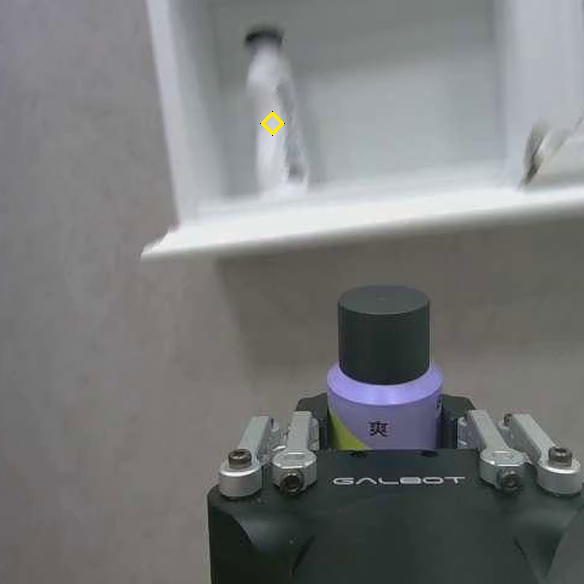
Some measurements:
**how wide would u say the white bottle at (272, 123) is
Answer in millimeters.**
~34 mm.

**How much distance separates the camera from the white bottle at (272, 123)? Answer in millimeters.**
~384 mm.

